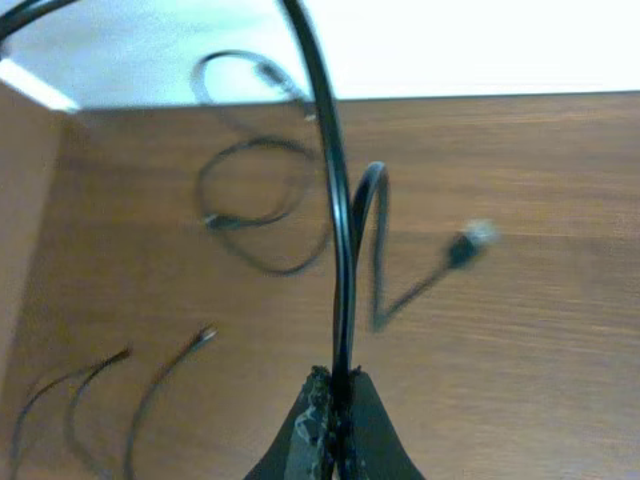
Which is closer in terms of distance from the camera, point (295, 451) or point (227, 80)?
point (295, 451)

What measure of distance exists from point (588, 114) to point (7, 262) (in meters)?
0.660

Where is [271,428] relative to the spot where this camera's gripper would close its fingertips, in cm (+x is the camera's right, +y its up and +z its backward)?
(-5.2, -15.0, -33.0)

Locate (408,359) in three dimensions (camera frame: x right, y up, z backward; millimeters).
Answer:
(84, -113, -405)

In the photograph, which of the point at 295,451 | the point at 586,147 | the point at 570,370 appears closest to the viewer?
the point at 295,451

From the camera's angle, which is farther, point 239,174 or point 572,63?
point 239,174

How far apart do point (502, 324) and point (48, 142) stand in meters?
0.584

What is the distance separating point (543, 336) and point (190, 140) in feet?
1.448

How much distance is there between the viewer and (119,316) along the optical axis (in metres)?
0.500

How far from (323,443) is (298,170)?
0.432 metres

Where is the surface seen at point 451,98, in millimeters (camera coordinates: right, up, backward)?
(141, 152, -455)

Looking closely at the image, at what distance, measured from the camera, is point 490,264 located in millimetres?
404

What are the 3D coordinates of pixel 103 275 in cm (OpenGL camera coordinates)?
(-25.2, -4.1, -51.9)

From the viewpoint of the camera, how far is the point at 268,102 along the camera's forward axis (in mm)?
516

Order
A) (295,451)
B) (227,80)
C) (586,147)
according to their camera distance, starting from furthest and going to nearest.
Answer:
(227,80) → (586,147) → (295,451)

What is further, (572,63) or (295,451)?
(572,63)

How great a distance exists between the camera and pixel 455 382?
0.389 meters

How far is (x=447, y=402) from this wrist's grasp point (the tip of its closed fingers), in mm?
332

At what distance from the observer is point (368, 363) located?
414mm

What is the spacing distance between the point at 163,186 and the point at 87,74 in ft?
0.494

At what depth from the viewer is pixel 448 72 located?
1.382 ft

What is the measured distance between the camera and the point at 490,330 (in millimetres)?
391

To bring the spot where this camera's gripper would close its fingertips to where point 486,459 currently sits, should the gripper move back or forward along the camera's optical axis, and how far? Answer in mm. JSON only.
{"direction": "forward", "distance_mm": 272}

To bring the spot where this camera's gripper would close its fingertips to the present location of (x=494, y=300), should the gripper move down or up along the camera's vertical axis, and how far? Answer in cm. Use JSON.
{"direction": "down", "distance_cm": 2.3}

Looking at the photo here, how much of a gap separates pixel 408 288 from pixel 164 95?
0.373 meters

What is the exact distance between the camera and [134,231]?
52.2 centimetres

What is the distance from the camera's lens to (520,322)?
385 millimetres
